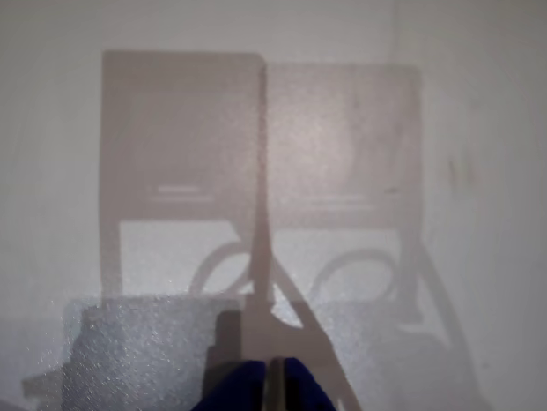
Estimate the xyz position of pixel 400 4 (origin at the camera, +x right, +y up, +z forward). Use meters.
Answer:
(0.050, 0.079, 0.121)

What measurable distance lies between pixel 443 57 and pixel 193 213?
11.3cm

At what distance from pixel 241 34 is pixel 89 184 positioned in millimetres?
78

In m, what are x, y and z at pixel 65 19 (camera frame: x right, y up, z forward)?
(-0.075, 0.067, 0.108)

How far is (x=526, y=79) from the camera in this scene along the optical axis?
0.126 m

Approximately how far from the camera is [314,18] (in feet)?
0.388

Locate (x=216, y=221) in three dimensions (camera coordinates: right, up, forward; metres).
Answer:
(-0.021, -0.006, 0.111)

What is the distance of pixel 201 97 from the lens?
0.371 feet

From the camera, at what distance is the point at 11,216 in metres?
0.107

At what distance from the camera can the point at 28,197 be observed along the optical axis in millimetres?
107

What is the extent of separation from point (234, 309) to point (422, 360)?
0.242 feet

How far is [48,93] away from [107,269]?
6.6 centimetres

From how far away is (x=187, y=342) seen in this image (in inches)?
4.26

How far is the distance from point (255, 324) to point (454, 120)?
110 millimetres

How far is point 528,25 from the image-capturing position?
0.127m

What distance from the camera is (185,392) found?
0.108 meters

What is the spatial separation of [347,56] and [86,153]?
0.103m

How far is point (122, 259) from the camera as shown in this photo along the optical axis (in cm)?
10.8
